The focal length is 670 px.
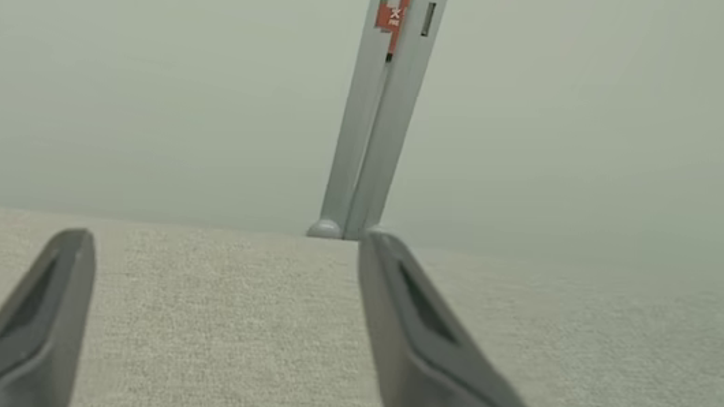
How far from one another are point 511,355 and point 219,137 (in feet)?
1.448

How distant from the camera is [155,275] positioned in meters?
0.374

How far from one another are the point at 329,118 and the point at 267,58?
3.87 inches

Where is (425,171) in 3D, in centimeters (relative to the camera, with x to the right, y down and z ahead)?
(7.0, -3.7, 80.9)

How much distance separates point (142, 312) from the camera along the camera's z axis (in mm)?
336

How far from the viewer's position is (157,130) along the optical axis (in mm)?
704

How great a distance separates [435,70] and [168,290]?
0.474 meters

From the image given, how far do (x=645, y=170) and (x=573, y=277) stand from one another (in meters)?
0.406

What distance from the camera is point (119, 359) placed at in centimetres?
29.7

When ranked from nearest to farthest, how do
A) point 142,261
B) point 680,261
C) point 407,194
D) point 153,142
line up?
point 142,261 → point 153,142 → point 407,194 → point 680,261

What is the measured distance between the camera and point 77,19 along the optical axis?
0.633 m

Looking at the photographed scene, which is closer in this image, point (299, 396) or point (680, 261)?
point (299, 396)

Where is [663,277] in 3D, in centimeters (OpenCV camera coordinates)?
(22.5, 5.7, 57.2)

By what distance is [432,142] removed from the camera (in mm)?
793

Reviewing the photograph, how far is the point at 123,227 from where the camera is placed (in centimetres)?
42.5

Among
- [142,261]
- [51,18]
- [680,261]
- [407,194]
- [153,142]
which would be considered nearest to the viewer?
[142,261]

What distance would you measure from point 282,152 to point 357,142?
0.278ft

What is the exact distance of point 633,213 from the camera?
2.957 feet

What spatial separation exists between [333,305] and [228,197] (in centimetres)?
40.1

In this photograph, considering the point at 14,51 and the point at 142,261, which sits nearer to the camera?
the point at 142,261

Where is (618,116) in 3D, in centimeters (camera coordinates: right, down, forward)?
(28.0, -9.7, 83.4)

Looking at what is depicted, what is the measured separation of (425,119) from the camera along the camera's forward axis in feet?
2.554
